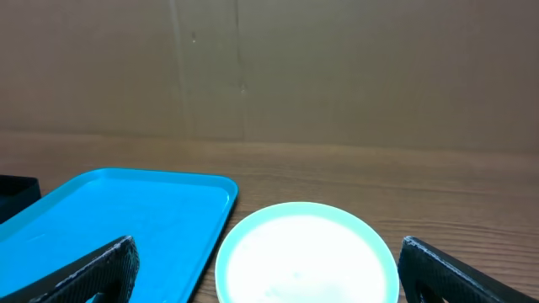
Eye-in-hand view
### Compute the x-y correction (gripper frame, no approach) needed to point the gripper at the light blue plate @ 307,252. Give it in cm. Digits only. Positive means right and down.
5, 17

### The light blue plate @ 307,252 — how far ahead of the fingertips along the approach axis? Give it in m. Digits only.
0.17

